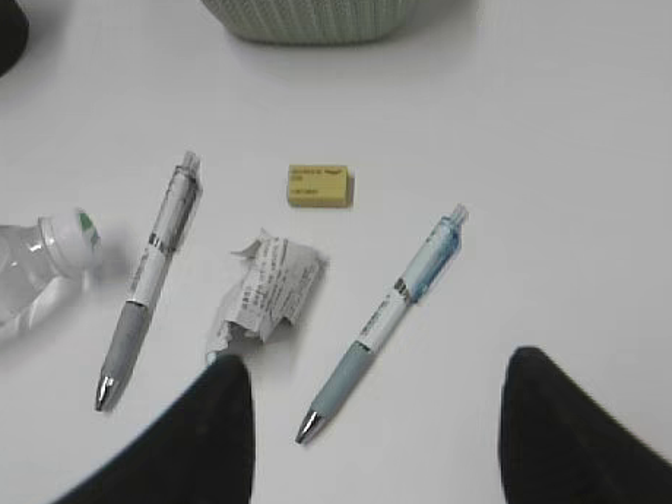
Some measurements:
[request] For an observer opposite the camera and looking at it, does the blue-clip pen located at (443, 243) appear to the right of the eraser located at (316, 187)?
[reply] No
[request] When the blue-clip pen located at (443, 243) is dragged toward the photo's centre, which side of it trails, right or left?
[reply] Right
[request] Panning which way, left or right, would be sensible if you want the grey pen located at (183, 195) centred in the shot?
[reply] Left
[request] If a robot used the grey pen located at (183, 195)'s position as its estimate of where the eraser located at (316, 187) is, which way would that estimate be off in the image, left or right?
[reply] Left
